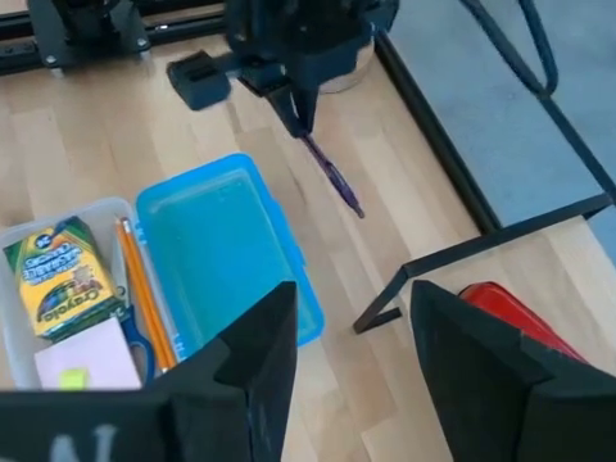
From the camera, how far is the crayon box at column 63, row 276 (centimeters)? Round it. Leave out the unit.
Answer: 39
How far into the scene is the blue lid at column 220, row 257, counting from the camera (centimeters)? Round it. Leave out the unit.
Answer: 45
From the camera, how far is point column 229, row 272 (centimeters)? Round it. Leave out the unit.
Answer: 44
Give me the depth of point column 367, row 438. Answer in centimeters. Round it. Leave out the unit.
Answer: 41
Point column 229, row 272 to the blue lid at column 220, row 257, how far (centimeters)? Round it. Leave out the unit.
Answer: 2
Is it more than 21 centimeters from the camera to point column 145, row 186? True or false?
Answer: true
